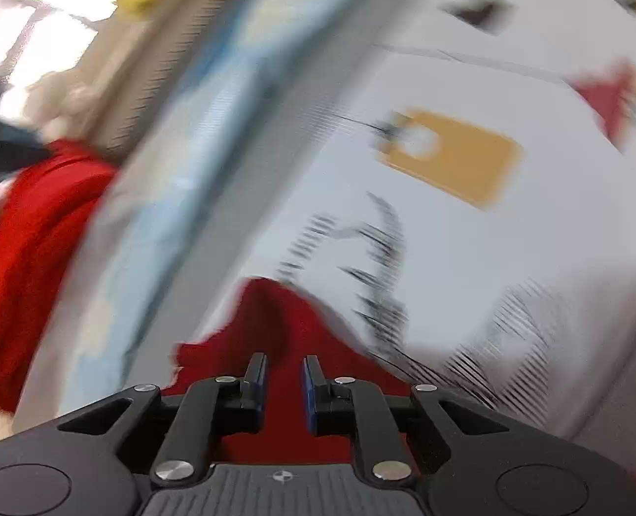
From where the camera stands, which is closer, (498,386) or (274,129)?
(498,386)

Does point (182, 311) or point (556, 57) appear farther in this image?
point (182, 311)

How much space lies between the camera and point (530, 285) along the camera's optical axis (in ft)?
0.619

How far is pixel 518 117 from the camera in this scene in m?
0.224

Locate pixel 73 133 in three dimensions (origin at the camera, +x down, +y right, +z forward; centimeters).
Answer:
(-37.2, -68.8, 84.9)

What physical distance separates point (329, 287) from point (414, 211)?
86mm

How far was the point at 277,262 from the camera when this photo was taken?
1.092ft

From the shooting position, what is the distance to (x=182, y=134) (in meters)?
0.531

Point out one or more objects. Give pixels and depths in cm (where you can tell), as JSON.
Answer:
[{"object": "printed white bedsheet", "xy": [509, 291], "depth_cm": 19.7}, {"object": "red garment", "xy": [282, 325]}]

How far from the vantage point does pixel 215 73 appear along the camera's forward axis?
55.6 cm

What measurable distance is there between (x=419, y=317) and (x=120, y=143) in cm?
100.6

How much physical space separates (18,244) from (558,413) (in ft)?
2.266

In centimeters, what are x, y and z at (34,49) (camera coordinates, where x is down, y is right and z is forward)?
(-105.9, -133.9, 118.6)

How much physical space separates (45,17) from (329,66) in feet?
5.809

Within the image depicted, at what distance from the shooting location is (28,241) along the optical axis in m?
0.461

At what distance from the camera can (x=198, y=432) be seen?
0.067 metres

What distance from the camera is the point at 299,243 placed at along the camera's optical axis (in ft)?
1.059

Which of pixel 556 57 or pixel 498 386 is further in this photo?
pixel 556 57
